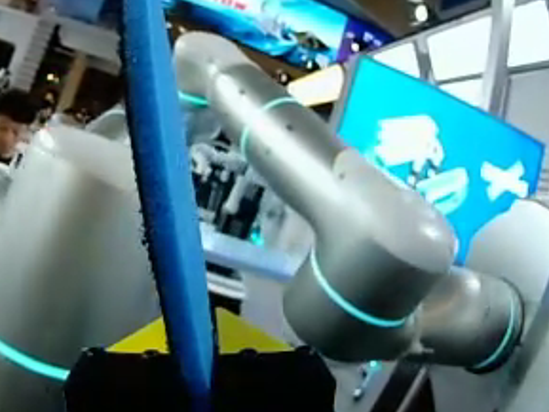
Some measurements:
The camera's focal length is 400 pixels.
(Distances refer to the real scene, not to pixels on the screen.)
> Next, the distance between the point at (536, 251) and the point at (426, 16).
roughly 439.8 cm
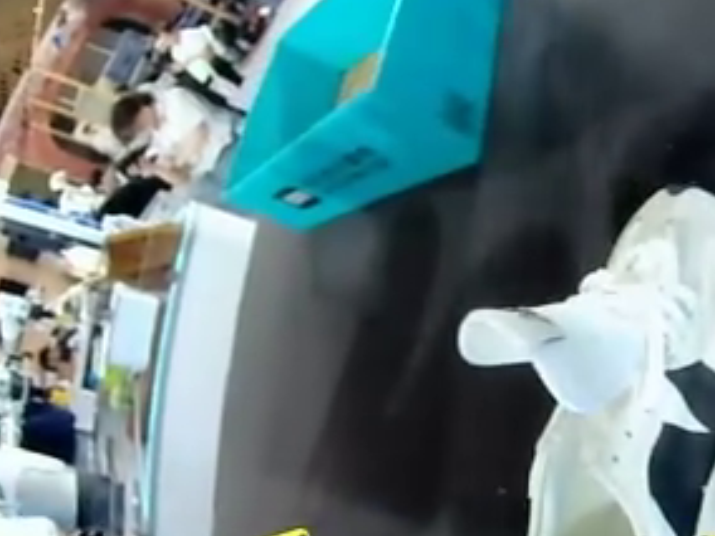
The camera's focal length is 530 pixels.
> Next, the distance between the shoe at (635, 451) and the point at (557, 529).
roughly 7.2 cm
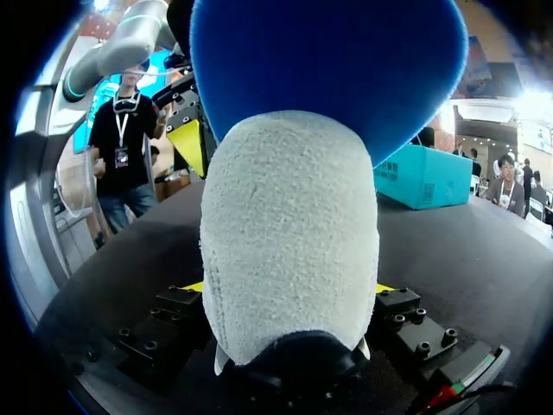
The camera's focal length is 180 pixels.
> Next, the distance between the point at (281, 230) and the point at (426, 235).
roughly 28.7 cm
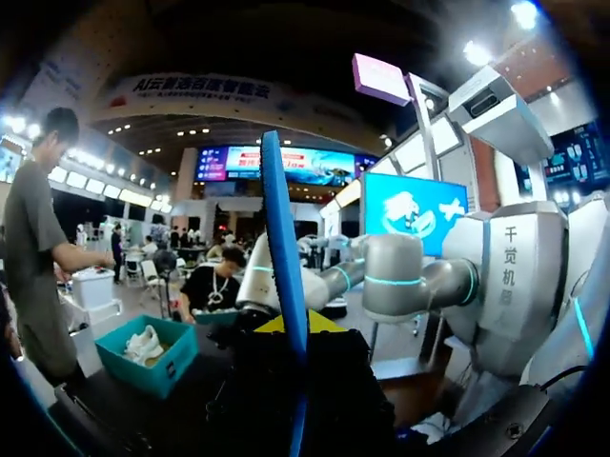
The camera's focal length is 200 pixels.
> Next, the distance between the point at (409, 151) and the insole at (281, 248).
roughly 386.0 cm
